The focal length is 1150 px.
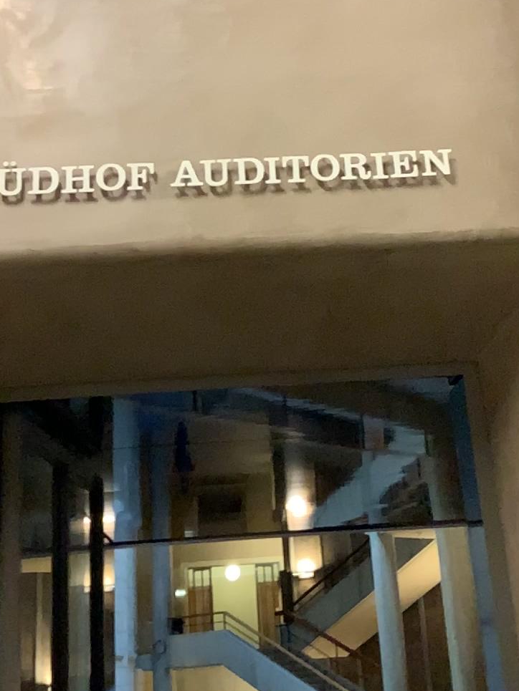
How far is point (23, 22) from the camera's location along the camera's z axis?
9.62ft

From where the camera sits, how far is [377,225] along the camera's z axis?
281 cm

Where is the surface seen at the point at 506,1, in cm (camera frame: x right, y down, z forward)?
(67, -92, 299)

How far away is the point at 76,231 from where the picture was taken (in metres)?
2.77

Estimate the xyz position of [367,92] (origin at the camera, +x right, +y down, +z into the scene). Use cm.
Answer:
(28, -65, 291)

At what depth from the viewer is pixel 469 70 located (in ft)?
9.62

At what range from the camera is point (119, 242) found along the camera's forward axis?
276 cm

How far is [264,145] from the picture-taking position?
2860 mm

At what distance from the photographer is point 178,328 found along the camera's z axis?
3068 mm

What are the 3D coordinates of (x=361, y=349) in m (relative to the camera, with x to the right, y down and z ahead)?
(0.29, 0.01, 3.22)

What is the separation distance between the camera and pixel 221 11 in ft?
9.71

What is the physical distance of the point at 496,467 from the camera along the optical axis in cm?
324
